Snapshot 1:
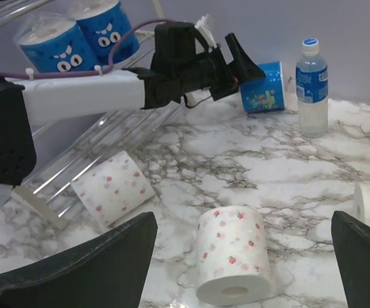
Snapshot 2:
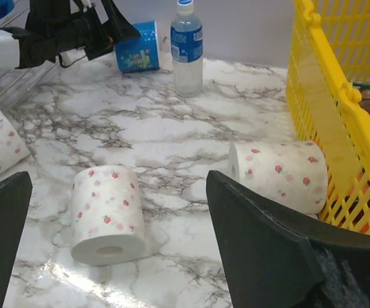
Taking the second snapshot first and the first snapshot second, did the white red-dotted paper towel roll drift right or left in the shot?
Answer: Right
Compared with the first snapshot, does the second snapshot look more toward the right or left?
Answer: Right
